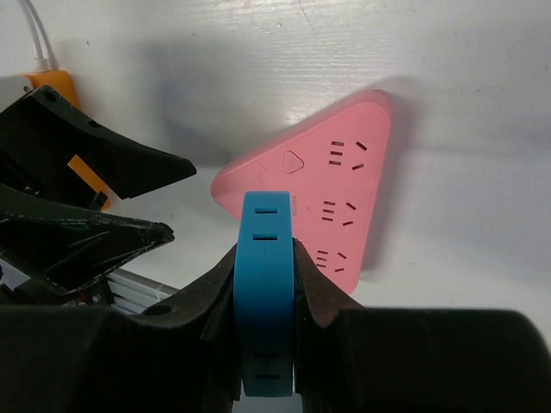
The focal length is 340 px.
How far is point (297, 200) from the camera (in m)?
0.23
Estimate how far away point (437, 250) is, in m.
0.24
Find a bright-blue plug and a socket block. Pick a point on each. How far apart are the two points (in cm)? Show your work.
Bright-blue plug: pixel (267, 292), depth ≈ 9.1 cm
Socket block: pixel (318, 202), depth ≈ 22.7 cm
Offset in the image plane ≈ 3.8 cm
Depth offset = 22.7 - 9.1 = 13.6 cm
Straight-line distance = √(offset in the image plane² + depth offset²) = √(3.8² + 13.6²) = 14.1 cm
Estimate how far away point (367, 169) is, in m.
0.21
